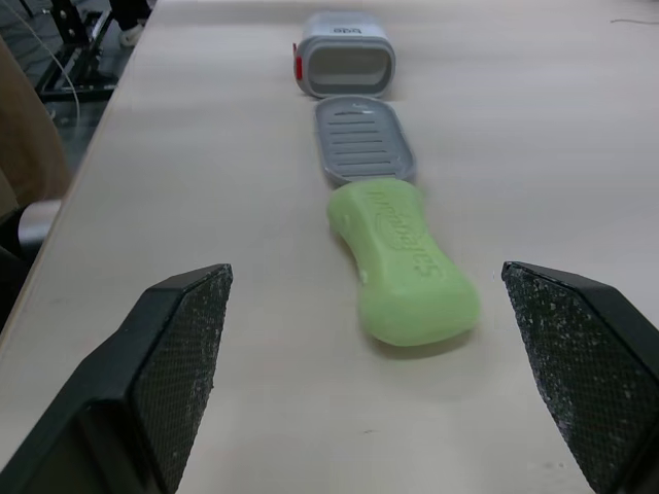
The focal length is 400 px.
1. I wonder if the point at [337, 281] is further away from the camera than the point at [296, 107]. True or false?
False.
2. Along the camera's optical axis, how much farther is the point at [145, 48] than the point at [306, 32]? Use m.
by 0.087 m
3. So how far away from us is the point at [416, 399] in this picture? Use m.
The camera is 0.132 m from the point at [416, 399].
4. Estimate the distance between the camera and the point at [267, 236]. Use m.
Approximately 0.191 m.
5. Along the viewing direction, how far away is the point at [193, 433]? Use m.
Roughly 0.075 m from the viewpoint.
6. How much is the distance from the point at [267, 236] to the point at [296, 107]? Use m.
Estimated: 0.143 m.
